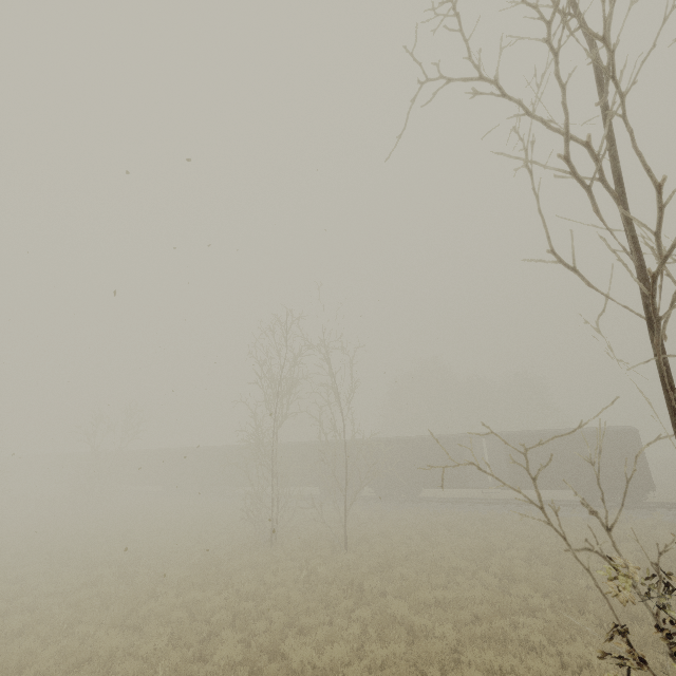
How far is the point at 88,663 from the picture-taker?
842 cm

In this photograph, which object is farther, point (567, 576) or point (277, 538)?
point (277, 538)

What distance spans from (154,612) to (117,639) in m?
1.93

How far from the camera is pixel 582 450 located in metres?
22.5

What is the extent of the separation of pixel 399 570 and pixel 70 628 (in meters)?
11.2

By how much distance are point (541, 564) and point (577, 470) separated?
434 inches

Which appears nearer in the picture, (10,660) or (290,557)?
(10,660)

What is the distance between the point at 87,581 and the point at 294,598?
8.75 m

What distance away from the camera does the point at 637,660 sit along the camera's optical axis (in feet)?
9.96

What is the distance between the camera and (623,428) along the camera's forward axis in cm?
2202

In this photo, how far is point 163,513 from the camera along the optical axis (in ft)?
89.5

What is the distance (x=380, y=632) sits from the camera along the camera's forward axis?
28.6 feet

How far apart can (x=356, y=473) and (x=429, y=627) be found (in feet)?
65.3

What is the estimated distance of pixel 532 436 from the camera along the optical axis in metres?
23.8

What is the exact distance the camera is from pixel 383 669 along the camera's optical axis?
791cm

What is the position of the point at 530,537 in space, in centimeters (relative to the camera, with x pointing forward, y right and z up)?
(1766, 1007, -1040)

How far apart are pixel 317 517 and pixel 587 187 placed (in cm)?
2450

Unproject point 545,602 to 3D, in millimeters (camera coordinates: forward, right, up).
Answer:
(10023, 6155, -7846)

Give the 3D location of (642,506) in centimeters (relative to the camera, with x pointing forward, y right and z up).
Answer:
(2106, 1899, -1050)

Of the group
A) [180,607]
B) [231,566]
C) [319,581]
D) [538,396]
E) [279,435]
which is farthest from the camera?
[279,435]

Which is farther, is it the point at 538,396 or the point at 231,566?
the point at 538,396

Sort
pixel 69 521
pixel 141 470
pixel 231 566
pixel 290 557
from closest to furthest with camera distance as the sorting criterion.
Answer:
pixel 231 566 → pixel 290 557 → pixel 69 521 → pixel 141 470

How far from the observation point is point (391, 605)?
10.0 m
